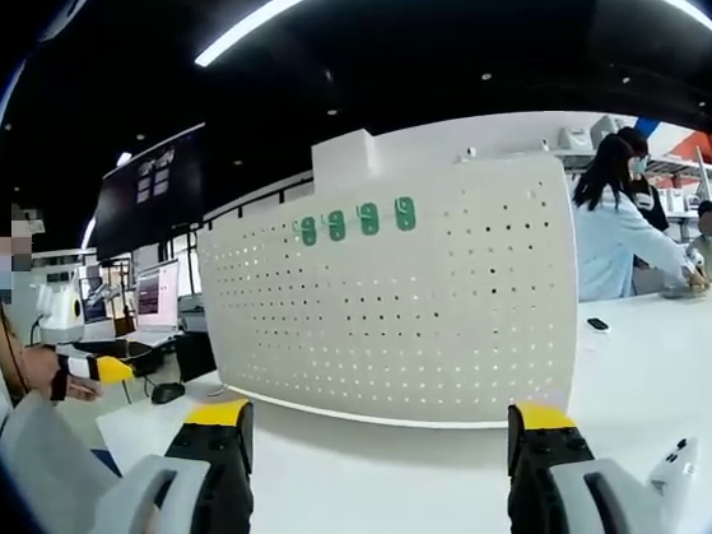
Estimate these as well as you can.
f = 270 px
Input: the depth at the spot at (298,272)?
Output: Close to 16.9 inches.
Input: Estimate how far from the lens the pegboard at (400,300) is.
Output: 14.1 inches from the camera.
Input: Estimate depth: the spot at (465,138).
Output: Around 98.0 inches.
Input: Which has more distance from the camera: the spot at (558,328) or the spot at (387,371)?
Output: I'd go with the spot at (387,371).
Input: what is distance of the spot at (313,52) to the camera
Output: Depth: 71.6 inches.
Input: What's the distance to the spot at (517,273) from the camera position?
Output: Estimated at 11.4 inches.
